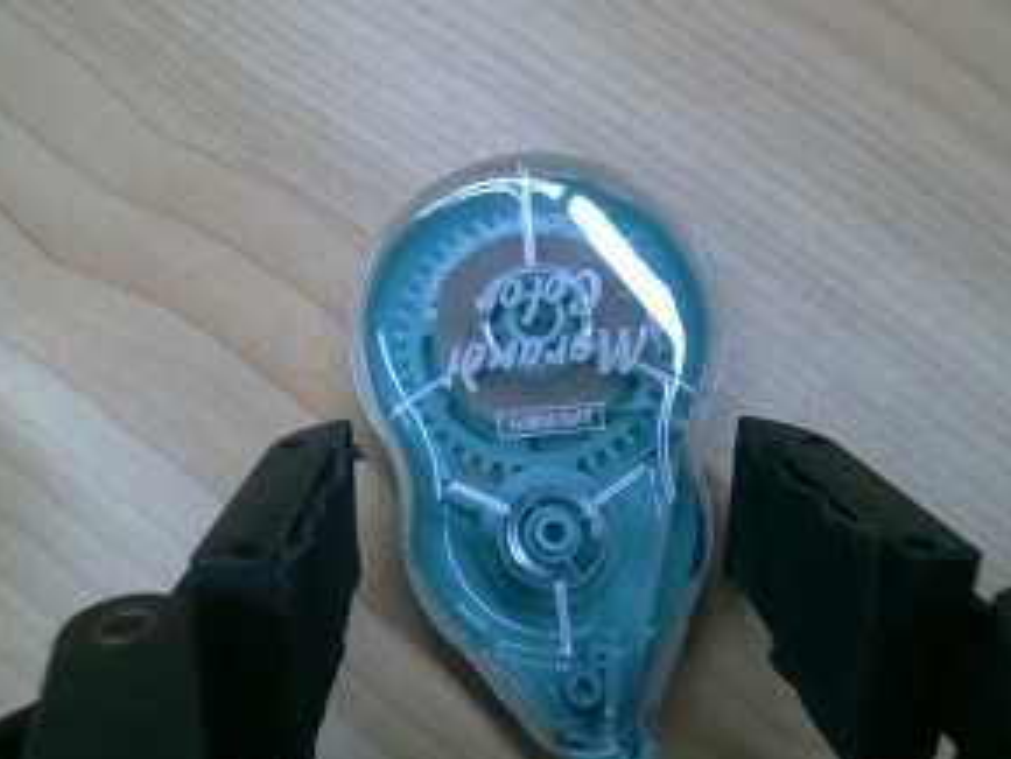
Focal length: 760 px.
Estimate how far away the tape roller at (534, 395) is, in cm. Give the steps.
Actual span ≈ 7.8 cm
Edges: (524, 727), (542, 153)
Span in the image = √((542 − 524)² + (727 − 153)²) = 574 px
Depth = focal length × actual span / span in the image = 760 × 7.8 / 574 = 10.3 cm
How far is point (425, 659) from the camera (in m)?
0.11
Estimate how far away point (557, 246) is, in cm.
10.2
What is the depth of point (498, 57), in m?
0.13
